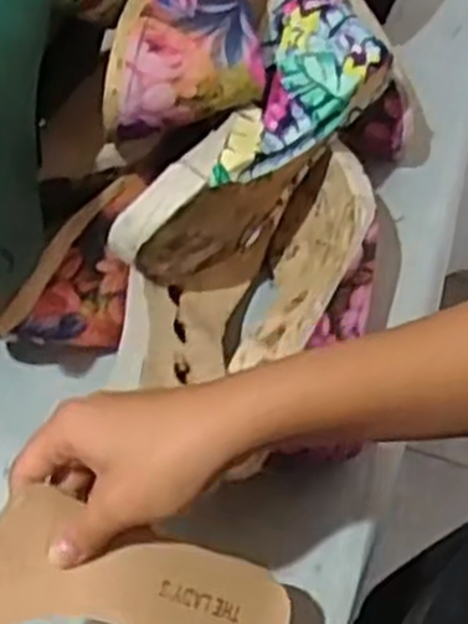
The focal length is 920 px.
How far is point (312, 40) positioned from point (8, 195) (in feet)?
0.682

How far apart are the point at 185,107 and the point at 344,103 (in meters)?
0.102

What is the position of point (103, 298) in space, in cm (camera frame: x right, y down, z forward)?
(-8.0, -0.9, 56.9)

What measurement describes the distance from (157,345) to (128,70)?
0.503ft

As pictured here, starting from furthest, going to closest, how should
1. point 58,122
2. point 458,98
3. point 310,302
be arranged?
point 458,98 → point 58,122 → point 310,302

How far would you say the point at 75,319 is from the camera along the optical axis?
55.7 centimetres

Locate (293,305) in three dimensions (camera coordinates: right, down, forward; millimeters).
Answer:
(36, -4, 561)

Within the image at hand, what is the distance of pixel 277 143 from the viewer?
0.542 metres

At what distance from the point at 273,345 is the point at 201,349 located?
0.042m

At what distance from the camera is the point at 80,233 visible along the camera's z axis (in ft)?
1.813

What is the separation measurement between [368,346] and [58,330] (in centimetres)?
22.6

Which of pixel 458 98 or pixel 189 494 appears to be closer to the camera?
pixel 189 494

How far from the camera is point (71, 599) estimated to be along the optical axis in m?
0.426

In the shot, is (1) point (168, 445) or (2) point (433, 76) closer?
(1) point (168, 445)

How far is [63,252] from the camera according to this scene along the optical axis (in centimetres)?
54.6

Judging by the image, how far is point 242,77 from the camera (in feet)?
1.724

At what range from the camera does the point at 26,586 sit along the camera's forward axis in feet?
1.379

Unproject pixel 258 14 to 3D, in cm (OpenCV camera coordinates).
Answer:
(1.5, -18.4, 56.5)

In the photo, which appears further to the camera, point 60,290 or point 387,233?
point 387,233

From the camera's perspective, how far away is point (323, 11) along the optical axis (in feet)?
1.871

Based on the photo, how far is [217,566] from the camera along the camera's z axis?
0.452 m

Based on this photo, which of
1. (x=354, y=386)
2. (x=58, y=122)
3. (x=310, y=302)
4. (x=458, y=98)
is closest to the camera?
(x=354, y=386)
